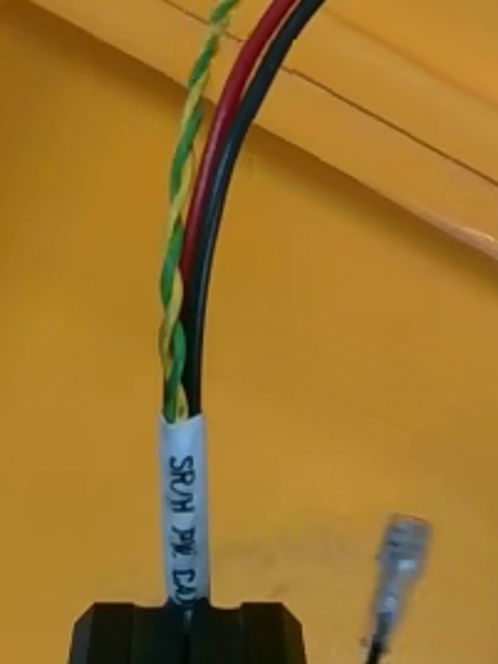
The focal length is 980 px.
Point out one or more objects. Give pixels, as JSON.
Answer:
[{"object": "cable", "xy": [236, 110]}]

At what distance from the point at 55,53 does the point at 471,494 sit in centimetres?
19.7

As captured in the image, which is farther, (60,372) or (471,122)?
(60,372)

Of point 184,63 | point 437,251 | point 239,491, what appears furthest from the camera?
point 239,491

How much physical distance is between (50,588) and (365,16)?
0.21 metres

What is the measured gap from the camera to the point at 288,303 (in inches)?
12.44

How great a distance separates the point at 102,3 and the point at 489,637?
25.4 cm

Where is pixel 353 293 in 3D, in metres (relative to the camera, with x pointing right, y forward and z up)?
(0.033, 0.316, 0.013)

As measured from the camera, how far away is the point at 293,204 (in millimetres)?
306

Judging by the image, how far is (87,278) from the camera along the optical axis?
12.18 inches

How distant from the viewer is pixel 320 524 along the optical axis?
1.120ft

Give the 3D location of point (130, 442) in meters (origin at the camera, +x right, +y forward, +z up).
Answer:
(-0.039, 0.328, -0.035)

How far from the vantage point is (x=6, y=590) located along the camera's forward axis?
342 millimetres

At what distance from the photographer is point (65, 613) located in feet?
1.14

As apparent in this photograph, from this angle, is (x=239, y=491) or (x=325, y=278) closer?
(x=325, y=278)

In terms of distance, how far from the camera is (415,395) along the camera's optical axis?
0.33m

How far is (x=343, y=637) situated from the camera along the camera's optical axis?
0.36 metres

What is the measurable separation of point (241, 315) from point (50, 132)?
0.274 ft
